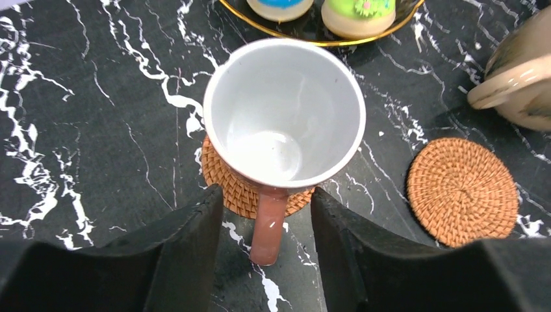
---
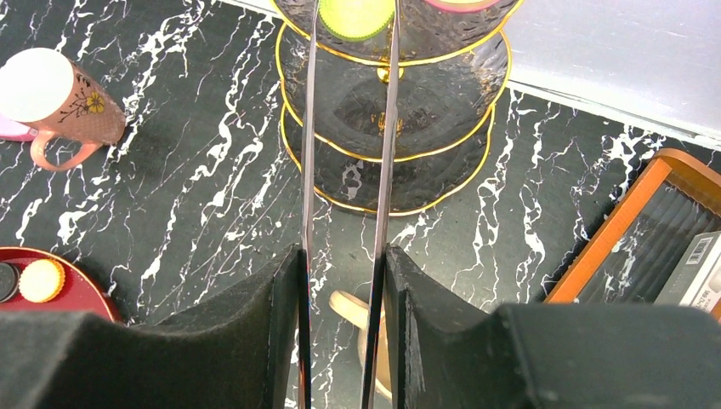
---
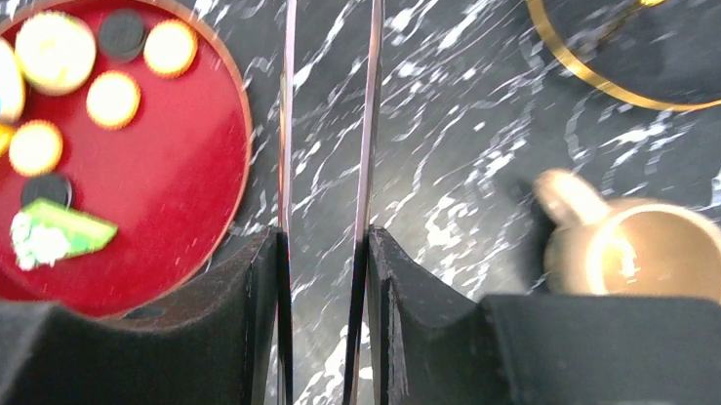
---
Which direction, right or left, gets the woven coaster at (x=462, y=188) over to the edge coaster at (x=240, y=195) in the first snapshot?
left
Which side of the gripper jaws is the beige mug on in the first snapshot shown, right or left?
right
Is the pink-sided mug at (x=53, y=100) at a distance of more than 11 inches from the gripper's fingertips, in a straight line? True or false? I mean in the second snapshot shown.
true
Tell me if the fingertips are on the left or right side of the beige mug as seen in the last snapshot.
left
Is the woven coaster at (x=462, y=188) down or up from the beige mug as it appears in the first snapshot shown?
down
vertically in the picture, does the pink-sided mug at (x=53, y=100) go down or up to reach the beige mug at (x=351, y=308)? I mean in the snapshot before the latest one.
down
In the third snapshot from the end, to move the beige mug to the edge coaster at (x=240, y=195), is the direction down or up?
down
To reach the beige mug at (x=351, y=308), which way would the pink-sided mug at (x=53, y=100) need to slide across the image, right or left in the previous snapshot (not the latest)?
right
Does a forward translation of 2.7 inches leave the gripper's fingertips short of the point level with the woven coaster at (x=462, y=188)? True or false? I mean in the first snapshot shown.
false
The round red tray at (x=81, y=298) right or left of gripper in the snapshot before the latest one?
left
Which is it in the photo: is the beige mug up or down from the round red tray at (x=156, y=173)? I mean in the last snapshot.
down
